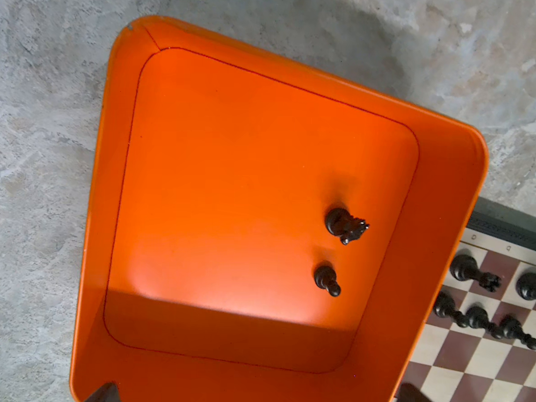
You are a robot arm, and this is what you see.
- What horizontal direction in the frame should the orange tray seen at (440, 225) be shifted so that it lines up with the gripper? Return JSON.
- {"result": "left"}
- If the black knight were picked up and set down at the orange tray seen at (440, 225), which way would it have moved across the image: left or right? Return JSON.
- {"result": "right"}
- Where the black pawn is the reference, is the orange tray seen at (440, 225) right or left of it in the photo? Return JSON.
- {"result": "right"}
